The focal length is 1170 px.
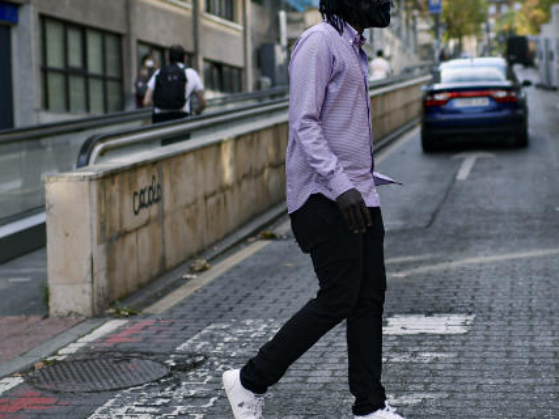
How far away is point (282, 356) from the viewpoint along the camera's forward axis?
487 centimetres

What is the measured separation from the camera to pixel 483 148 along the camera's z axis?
21.0m

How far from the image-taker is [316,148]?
15.1 ft

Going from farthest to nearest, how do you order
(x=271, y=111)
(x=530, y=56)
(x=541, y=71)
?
(x=530, y=56) → (x=541, y=71) → (x=271, y=111)

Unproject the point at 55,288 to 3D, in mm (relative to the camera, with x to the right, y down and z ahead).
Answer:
(-1516, 537, 8108)

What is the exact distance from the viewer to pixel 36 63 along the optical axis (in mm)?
22312

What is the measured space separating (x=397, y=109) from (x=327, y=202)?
860 inches

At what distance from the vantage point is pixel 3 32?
21917 mm

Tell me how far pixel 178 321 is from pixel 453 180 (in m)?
9.11

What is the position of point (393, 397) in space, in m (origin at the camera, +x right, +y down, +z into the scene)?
(0.55, 0.90, 5.60)

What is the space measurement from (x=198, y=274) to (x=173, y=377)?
351 centimetres

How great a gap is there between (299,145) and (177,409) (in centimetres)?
160

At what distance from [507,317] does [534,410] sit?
2.16m

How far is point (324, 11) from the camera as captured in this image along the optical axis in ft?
16.1

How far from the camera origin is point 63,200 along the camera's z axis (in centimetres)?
811

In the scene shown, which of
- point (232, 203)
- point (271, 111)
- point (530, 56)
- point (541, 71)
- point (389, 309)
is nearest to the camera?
point (389, 309)

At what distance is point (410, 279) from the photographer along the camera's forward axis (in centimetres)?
901

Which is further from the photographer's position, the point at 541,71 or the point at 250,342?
the point at 541,71

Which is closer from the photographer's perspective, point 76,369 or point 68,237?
point 76,369

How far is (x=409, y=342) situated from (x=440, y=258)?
127 inches

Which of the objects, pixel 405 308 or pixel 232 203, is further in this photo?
pixel 232 203

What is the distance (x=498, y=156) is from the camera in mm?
19378

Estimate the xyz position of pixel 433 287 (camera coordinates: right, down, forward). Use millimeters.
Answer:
(1140, 575, 8615)
